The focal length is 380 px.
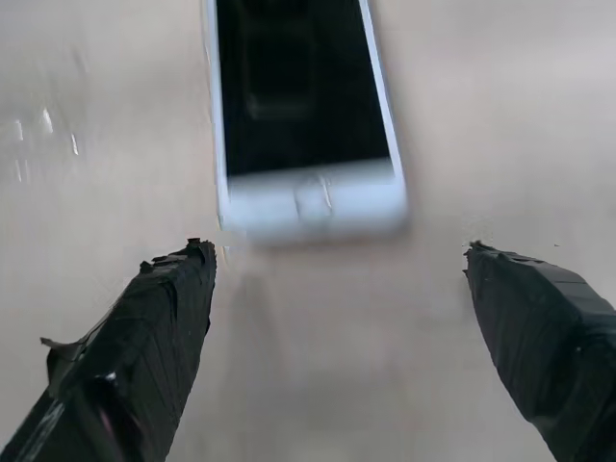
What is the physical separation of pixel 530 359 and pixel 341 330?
5.9 centimetres

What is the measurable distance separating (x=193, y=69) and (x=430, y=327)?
122 mm

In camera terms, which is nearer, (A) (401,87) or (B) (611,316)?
(B) (611,316)

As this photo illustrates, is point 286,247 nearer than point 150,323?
No

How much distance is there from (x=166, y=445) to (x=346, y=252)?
2.94 inches

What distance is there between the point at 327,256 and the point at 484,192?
0.06 meters

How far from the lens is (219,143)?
0.401 feet

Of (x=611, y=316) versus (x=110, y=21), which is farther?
(x=110, y=21)

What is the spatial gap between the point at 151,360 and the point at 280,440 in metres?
0.07

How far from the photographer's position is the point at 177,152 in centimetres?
13.5

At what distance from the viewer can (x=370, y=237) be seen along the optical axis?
0.12 meters

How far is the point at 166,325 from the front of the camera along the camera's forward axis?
6.8 centimetres

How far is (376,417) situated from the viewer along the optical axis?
0.11 m

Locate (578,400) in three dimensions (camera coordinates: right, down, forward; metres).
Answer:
(0.045, 0.028, 0.061)

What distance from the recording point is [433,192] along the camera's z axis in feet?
0.42

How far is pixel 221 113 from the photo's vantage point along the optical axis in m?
0.12

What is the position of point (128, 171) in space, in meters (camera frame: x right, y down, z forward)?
(-0.062, -0.021, 0.135)

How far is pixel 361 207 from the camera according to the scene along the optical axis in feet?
0.40

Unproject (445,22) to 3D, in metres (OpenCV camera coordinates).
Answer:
(0.053, -0.077, 0.140)

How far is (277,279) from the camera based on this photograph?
12.4 cm

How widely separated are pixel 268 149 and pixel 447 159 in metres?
0.06
